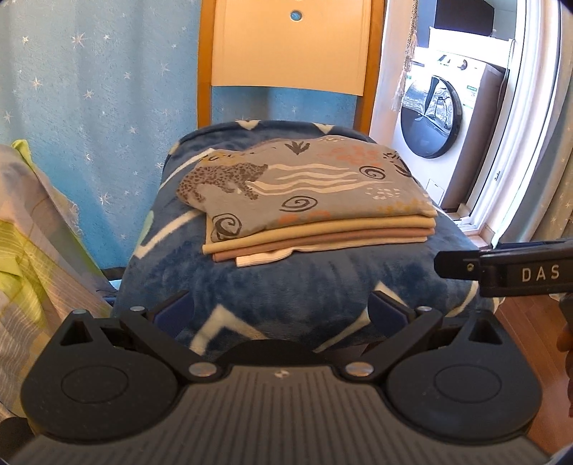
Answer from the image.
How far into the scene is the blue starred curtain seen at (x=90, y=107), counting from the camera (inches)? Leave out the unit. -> 14.4
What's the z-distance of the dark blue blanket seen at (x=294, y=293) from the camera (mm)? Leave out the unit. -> 218
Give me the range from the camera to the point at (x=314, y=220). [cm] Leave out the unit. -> 23.7
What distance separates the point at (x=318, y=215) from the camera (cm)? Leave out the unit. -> 23.6
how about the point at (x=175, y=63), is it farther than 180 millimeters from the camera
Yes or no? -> Yes
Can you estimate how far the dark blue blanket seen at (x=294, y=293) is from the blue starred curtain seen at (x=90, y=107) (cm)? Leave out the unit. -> 48.8
